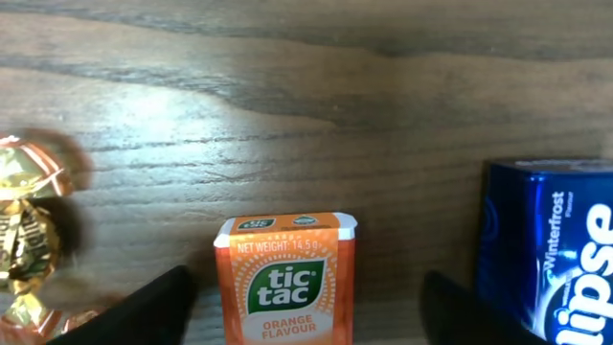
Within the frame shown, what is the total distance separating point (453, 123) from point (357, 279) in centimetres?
6.1

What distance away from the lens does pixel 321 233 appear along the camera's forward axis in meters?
0.08

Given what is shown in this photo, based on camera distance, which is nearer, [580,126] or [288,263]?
[288,263]

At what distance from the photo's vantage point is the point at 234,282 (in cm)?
8.3

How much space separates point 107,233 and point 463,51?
0.409 ft

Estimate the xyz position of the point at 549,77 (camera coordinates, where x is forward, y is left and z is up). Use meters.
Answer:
(0.101, -0.082, 0.032)

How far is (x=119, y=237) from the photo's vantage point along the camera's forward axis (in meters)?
0.10

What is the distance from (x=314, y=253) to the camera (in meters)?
0.08

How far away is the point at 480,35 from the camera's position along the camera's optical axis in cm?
9.7

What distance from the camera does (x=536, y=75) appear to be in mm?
101

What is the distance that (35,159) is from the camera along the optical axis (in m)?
0.08

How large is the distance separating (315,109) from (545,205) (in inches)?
2.66

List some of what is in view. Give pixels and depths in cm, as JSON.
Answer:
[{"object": "gold-wrapped candy", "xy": [28, 230], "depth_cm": 8.4}, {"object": "blue gum pack", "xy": [550, 250], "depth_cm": 8.1}, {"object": "orange mint box", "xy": [286, 278], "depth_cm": 8.4}]

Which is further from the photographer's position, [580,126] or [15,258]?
[580,126]

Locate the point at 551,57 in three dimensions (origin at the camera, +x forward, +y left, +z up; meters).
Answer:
(0.100, -0.082, 0.038)

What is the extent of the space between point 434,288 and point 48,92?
121 mm

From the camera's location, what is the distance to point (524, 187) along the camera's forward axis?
0.274 feet
